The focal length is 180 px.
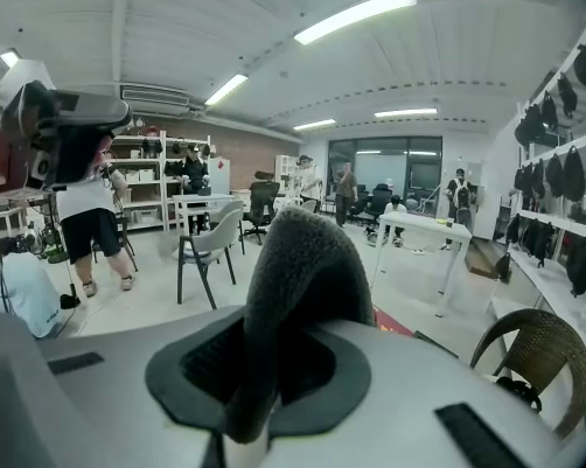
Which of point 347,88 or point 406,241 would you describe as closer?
point 347,88

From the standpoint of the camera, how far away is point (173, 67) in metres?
1.640

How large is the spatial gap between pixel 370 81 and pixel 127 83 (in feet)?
13.540

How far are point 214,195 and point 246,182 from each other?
239.5cm

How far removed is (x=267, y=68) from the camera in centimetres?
211.3

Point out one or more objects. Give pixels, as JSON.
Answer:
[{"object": "cloth", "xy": [305, 269]}]

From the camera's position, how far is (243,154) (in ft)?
14.862

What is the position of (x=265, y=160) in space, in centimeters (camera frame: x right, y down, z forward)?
(-81.1, -227.9, 510.5)

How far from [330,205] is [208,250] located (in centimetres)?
518.8

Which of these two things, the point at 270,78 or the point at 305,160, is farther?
the point at 305,160

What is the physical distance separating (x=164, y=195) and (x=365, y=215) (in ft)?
17.097

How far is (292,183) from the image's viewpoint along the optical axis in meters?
5.837

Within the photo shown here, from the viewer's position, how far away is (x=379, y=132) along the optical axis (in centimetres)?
432.1

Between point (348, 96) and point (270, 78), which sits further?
point (348, 96)

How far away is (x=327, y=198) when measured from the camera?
5890 mm

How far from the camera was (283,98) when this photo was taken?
3.237 m

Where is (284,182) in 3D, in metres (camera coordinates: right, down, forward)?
(-0.270, -1.720, 5.727)

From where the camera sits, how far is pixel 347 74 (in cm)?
223.4
